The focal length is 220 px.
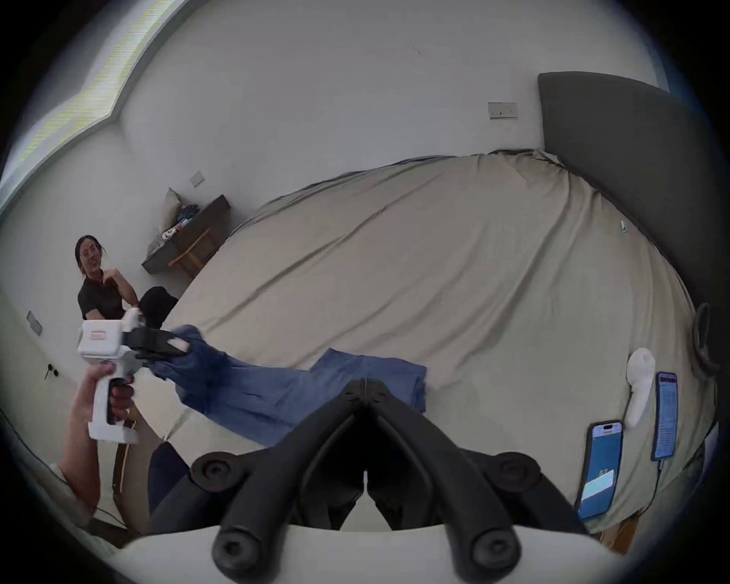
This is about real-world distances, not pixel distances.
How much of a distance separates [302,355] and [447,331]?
27.4 cm

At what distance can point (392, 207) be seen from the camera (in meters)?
0.713

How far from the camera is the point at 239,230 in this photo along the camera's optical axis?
122.6cm

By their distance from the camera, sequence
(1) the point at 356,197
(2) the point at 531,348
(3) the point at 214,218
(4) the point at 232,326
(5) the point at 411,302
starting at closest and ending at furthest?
(2) the point at 531,348, (5) the point at 411,302, (4) the point at 232,326, (1) the point at 356,197, (3) the point at 214,218

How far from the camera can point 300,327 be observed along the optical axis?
0.455m

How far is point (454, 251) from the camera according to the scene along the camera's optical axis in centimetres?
46.8

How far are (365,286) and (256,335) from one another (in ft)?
0.958

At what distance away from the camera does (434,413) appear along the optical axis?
0.265 m

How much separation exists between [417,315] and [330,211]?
645 millimetres

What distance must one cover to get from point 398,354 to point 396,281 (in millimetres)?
172

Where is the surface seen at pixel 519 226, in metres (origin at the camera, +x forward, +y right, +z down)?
(0.454, 0.404, -0.174)

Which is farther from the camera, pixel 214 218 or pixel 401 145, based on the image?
pixel 214 218

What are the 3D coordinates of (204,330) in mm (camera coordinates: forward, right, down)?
(576, -525, 123)

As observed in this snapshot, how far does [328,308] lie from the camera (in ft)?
1.537

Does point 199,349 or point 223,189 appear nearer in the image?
point 199,349

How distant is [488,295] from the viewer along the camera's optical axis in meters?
0.360

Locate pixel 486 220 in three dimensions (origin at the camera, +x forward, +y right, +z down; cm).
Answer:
(51.0, 33.2, -19.6)

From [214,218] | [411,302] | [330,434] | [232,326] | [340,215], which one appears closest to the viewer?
[330,434]

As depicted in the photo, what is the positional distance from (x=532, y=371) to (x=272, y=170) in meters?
1.625

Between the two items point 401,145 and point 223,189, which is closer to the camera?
point 401,145

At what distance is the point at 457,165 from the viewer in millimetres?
870

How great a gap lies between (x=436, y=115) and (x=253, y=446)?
1462 millimetres

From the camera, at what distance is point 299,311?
19.38 inches
